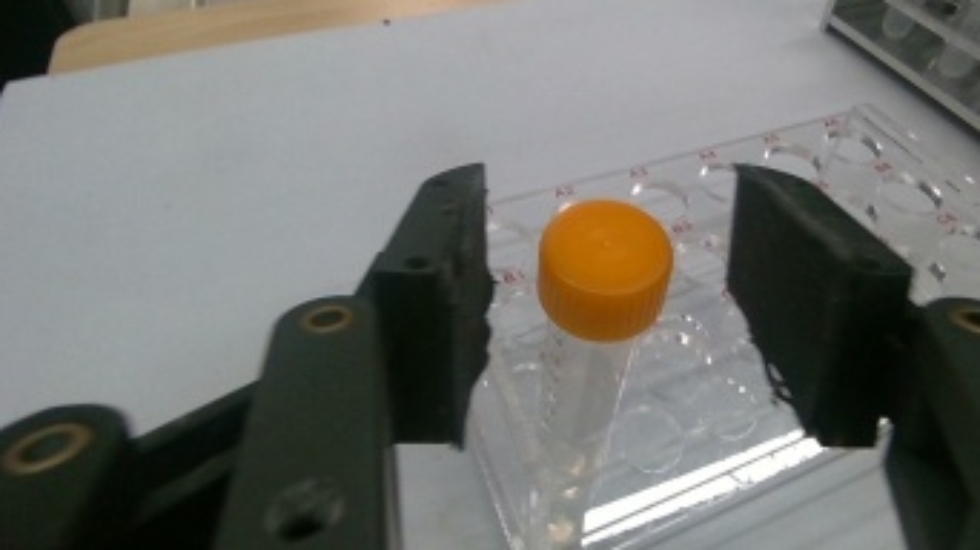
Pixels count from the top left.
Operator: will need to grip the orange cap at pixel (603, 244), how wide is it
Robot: 1.9cm
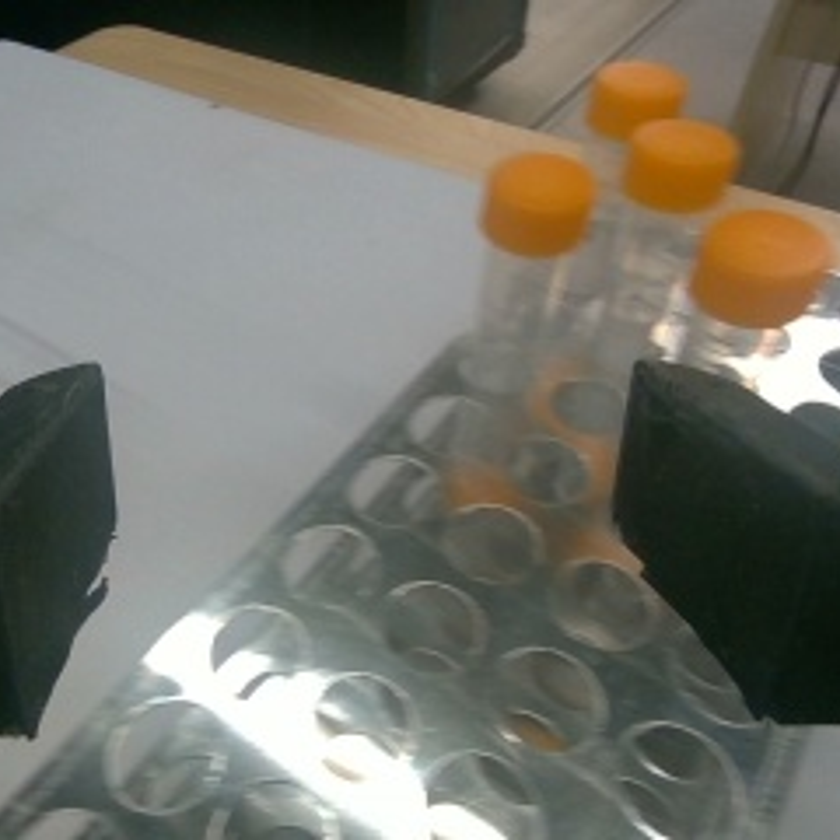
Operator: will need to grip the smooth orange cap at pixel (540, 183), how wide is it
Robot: 1.8cm
